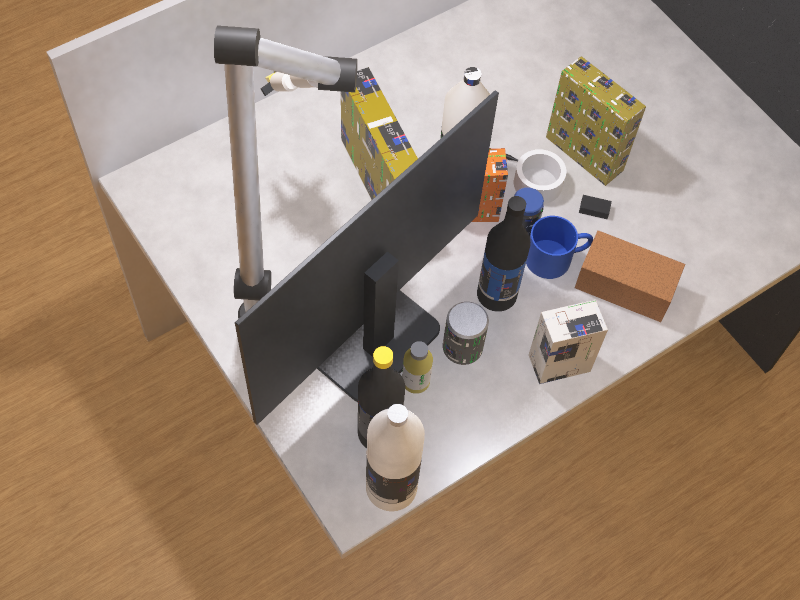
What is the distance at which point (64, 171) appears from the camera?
307.2 cm

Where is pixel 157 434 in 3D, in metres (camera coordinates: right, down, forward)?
(-0.576, 0.320, 2.712)

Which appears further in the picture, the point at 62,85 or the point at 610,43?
the point at 610,43

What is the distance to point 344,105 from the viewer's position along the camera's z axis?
85.66 inches

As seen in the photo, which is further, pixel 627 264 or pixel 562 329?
pixel 627 264

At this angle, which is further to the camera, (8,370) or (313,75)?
(8,370)

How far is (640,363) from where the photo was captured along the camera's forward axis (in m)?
2.077

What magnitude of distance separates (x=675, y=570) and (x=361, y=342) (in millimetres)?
1027

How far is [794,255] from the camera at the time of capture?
2203 millimetres

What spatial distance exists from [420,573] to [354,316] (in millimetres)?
885

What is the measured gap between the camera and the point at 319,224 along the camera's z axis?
7.215ft

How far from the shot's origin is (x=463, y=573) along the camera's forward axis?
2.575 metres

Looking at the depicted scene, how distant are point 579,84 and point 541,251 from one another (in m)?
0.324

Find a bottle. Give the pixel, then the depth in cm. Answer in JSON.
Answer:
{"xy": [378, 390], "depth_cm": 179.0}

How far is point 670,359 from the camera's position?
285.9 centimetres

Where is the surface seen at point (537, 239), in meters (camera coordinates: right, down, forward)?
(0.263, -0.116, 2.184)

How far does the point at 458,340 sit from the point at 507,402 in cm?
15.1

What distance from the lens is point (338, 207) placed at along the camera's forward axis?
7.283 ft
